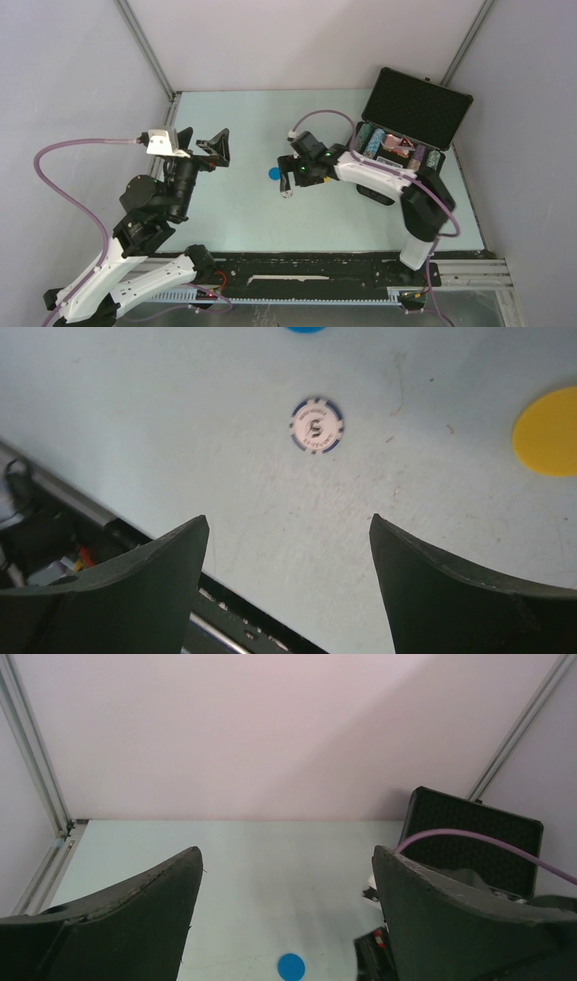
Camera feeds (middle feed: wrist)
Where does the yellow disc at (548, 430) sit laterally compared with the fingertips, in mm? Use a full sentence.
Answer:
Measured sideways from the fingers, the position of the yellow disc at (548, 430) is 147 mm right.
Along the approach axis, how far is the yellow disc at (548, 430) ahead of the jaws, in mm? Use a full sentence.
Answer:
The forward offset of the yellow disc at (548, 430) from the gripper's fingertips along the tool axis is 48 mm.
